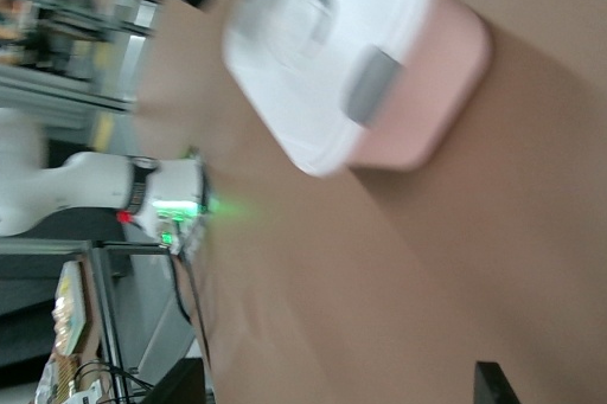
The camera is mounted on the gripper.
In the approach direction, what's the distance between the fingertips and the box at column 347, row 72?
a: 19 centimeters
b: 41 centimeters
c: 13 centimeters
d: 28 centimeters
d
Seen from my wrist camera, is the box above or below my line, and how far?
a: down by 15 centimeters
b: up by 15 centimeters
b
